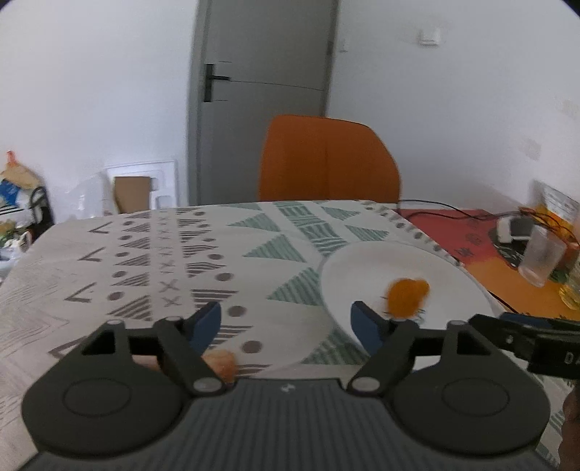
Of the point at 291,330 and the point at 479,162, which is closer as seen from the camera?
the point at 291,330

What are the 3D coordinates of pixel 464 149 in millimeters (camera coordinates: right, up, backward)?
(627, 329, -765)

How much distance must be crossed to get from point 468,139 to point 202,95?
134.5cm

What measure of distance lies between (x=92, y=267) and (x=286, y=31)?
1.657 m

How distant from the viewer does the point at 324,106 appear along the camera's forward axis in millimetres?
1603

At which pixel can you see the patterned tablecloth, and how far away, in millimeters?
[145,246], 333 millimeters

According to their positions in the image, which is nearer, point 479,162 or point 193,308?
point 193,308

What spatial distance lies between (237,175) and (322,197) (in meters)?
0.978

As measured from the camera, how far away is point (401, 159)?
3.563ft

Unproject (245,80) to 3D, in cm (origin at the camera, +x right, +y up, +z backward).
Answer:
(-25.0, 94.1, -135.9)

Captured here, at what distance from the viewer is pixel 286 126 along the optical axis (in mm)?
698

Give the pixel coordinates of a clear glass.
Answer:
(542, 254)

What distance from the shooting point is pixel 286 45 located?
1.314m

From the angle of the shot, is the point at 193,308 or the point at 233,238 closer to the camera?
the point at 193,308

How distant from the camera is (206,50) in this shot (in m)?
1.186

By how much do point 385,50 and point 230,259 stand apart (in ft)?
4.267

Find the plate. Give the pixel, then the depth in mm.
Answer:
(363, 268), 312 mm

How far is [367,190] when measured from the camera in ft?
2.663

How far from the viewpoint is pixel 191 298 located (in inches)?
10.36

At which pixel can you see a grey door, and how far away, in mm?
[265,73], 1370 mm

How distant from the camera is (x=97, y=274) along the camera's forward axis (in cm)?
26.8
